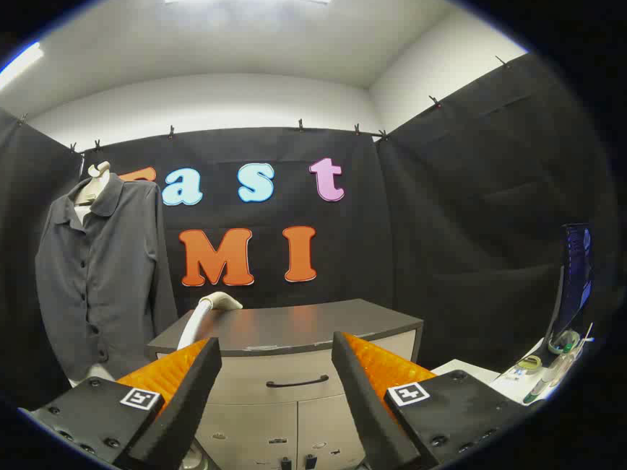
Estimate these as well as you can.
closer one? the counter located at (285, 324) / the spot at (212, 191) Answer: The counter located at (285, 324).
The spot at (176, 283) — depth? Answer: 1.08 m.
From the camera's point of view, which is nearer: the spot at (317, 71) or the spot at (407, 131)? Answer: The spot at (407, 131).
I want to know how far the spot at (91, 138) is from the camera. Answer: 1.06 m.
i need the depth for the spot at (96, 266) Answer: 0.42 m.
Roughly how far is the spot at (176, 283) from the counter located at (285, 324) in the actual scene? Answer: 0.85 m.
